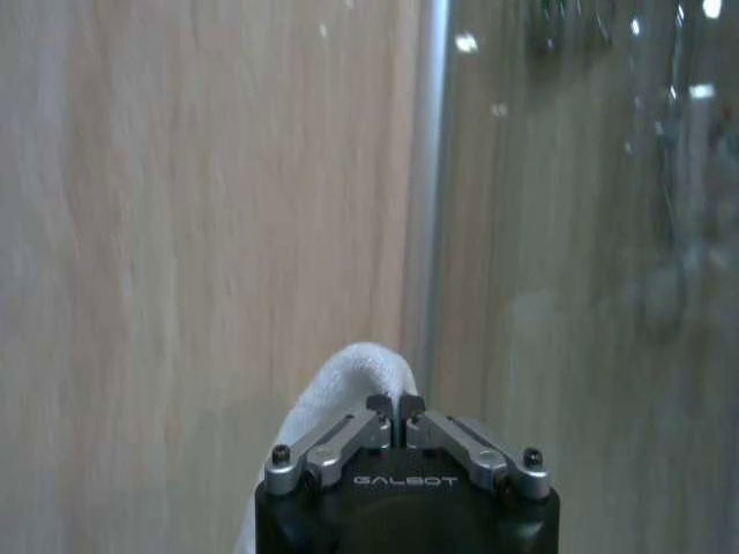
the towel located at (346, 375) camera distance ... 19.8 cm
which nearer the spot at (143, 129) vs the spot at (27, 105) ... the spot at (27, 105)
the spot at (410, 22) or the spot at (243, 489) in front ... the spot at (243, 489)
depth difference (the spot at (393, 50) farther than the spot at (147, 307)) ... 21.5 cm
the spot at (320, 322) observed depth ... 37.7 cm
range the spot at (410, 22) to the towel located at (346, 375) ... 41.0 cm
